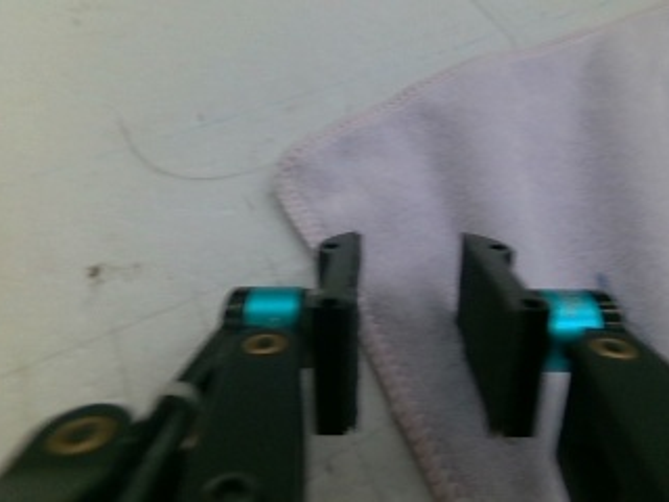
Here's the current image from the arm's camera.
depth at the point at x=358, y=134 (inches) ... 5.7
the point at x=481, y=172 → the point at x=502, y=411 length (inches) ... 3.3
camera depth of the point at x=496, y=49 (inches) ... 6.7
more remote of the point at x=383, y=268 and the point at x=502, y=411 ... point at x=383, y=268
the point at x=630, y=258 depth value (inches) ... 4.8
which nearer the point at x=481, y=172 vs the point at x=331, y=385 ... point at x=331, y=385
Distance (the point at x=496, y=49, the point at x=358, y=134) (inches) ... 2.9
